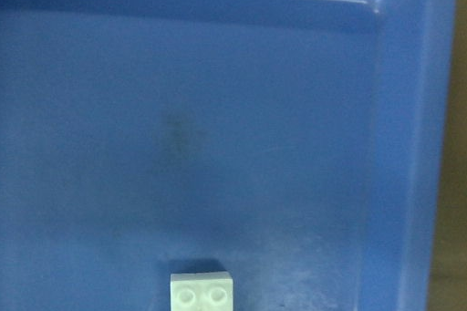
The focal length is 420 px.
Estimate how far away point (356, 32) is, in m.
0.23
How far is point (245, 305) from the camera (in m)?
0.24
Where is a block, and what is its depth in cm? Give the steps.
Position in the image: (202, 296)
Opposite edges: (170, 307), (232, 305)
Size in pixels = √((232 - 170)² + (307 - 305)²) = 62 px
Real size ≈ 3.2 cm
Distance from the camera = focal length × real size / size in pixels = 420 × 3.2 / 62 = 21.7 cm
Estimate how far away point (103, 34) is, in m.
0.22
